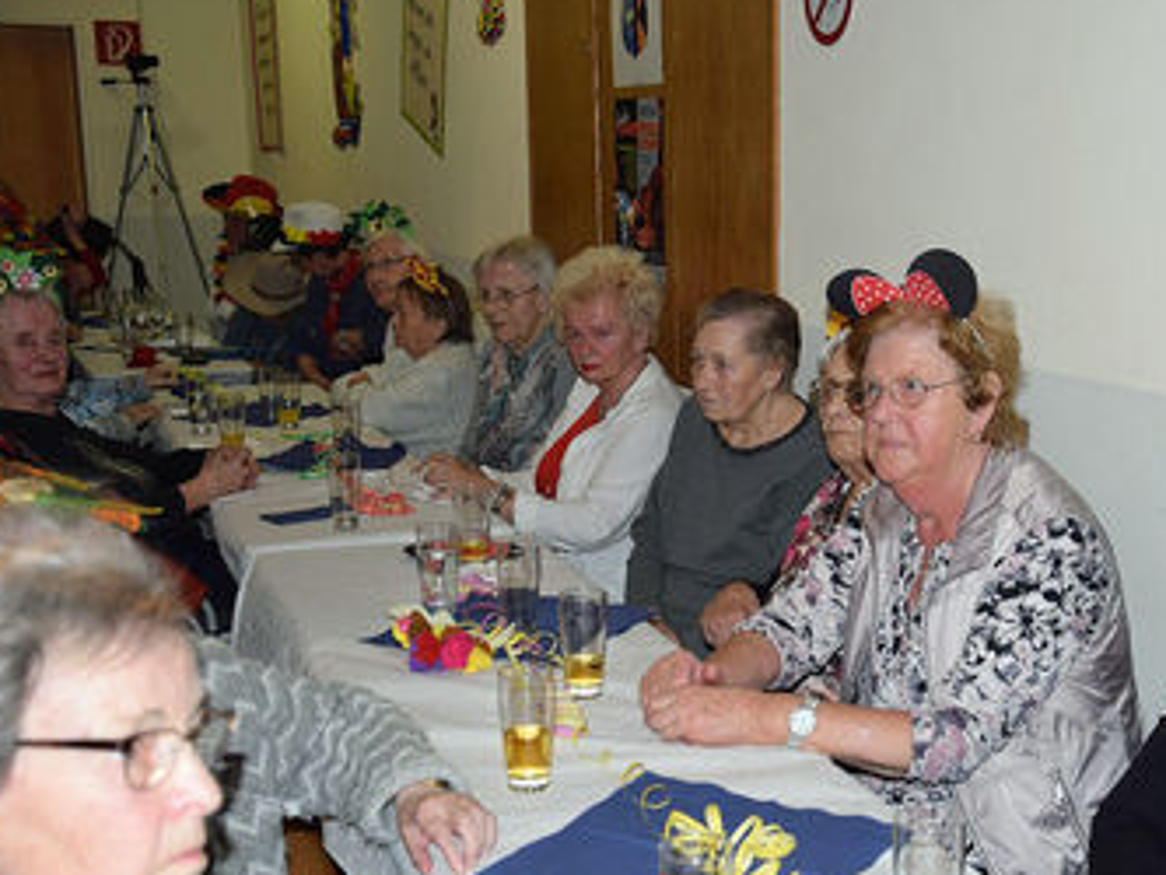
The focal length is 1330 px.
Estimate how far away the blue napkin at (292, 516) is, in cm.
350.8
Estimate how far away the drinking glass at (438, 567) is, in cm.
261.9
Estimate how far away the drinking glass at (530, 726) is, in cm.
186.8
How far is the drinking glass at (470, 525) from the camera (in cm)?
286.7
